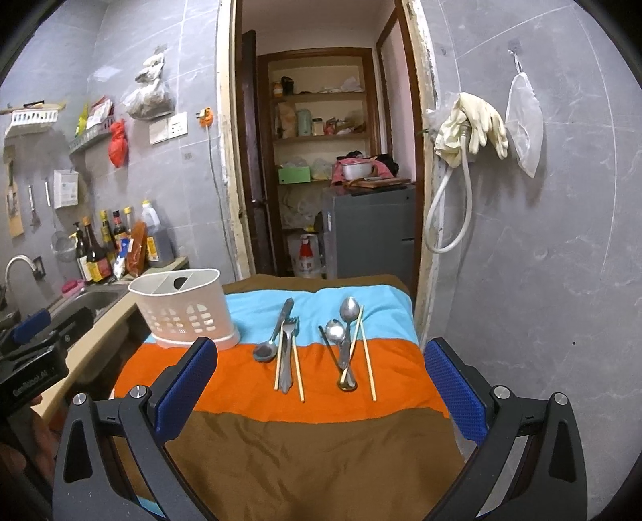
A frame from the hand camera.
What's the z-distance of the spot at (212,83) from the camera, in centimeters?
61.6
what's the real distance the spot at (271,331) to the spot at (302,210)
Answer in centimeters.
169.8
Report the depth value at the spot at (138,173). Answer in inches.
28.5
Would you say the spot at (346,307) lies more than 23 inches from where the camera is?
no
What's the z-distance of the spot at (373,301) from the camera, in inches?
18.7
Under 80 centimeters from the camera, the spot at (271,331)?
yes
